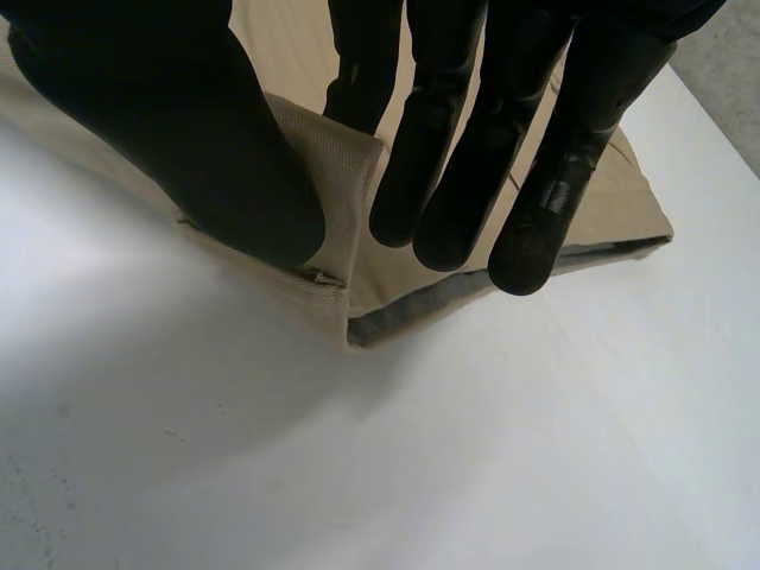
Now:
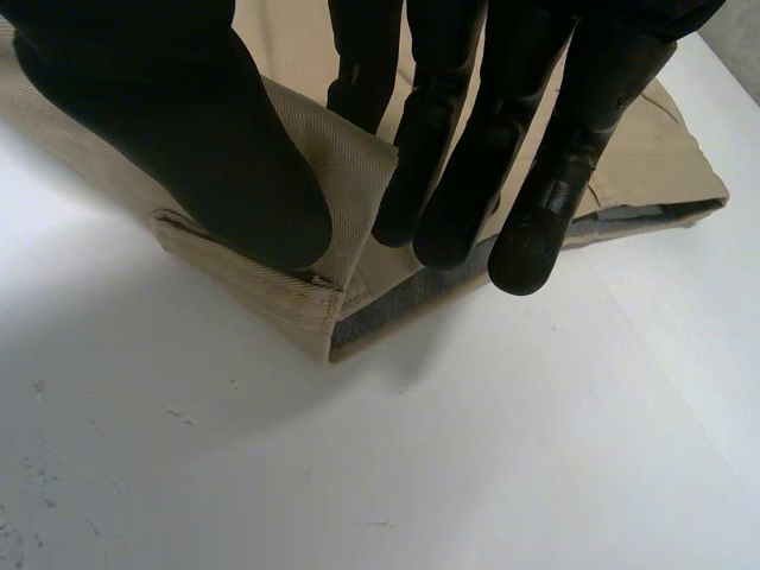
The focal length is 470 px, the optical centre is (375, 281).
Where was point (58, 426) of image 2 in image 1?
[78, 445]
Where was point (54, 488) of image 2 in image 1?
[74, 495]
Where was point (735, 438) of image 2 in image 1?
[666, 454]
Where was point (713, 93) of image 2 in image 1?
[679, 125]
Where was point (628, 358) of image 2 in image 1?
[573, 382]
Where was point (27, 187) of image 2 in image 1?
[51, 239]
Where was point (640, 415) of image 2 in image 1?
[579, 433]
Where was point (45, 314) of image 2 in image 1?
[67, 350]
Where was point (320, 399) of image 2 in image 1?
[294, 421]
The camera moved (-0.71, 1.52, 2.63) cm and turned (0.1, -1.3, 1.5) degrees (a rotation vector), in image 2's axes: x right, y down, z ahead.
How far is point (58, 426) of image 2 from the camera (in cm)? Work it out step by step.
Match in image 1: (78, 445)
Lens distortion: small
Without the rotation = (78, 445) rotated by (-0.1, 1.3, -1.5) degrees = (97, 451)
Disparity in x = 97 − 58 = 39 px
Pixels from centre = 97 − 375 = -278 px
Depth = (focal length × move right − pixels from centre × move ahead) ÷ disparity = (470 × (-0.71) − (-278) × 2.63) ÷ 39 = (-333.7 − (-731.14)) ÷ 39 = 397.44 ÷ 39 = 10.2 cm
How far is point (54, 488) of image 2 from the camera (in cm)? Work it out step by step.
Match in image 1: (74, 495)
Lens distortion: small
Without the rotation = (74, 495) rotated by (-0.1, 1.3, -1.5) degrees = (94, 501)
Disparity in x = 94 − 54 = 40 px
Pixels from centre = 94 − 375 = -281 px
Depth = (focal length × move right − pixels from centre × move ahead) ÷ disparity = (470 × (-0.71) − (-281) × 2.63) ÷ 40 = (-333.7 − (-739.03)) ÷ 40 = 405.33 ÷ 40 = 10.1 cm
